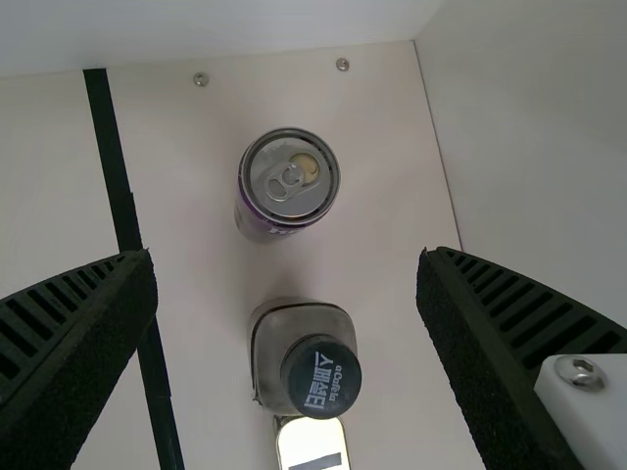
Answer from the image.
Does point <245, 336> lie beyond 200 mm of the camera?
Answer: yes
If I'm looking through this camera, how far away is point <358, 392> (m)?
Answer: about 0.193 m
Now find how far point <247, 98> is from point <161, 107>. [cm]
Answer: about 7.8 cm
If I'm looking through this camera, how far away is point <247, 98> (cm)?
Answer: about 36.3 cm
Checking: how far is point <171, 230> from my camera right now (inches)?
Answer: about 13.3 in
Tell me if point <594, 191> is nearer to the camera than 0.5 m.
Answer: yes
